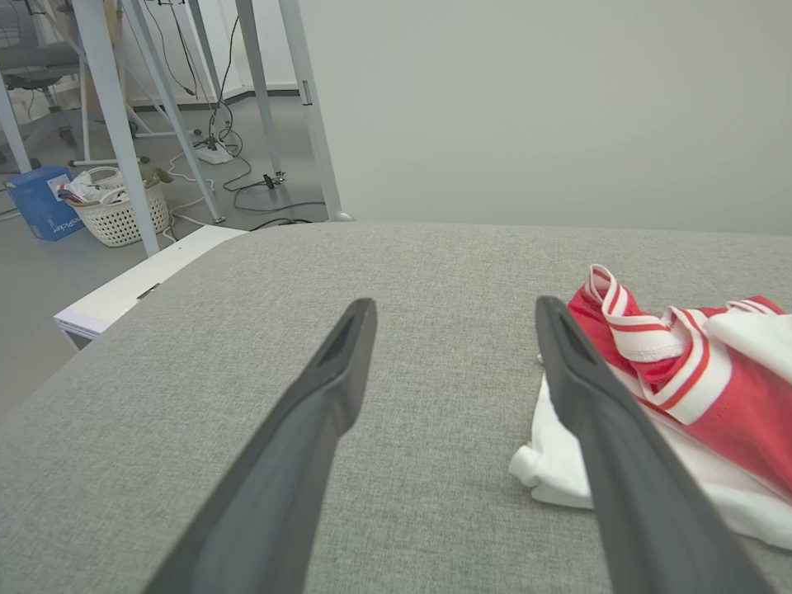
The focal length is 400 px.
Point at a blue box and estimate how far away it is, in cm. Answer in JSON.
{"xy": [53, 219], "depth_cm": 120.9}
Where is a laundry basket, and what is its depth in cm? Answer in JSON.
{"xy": [107, 219], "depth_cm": 111.4}
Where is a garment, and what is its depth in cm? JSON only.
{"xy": [734, 405], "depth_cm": 16.7}
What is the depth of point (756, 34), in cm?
43.0
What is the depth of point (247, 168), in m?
1.664
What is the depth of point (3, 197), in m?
1.619
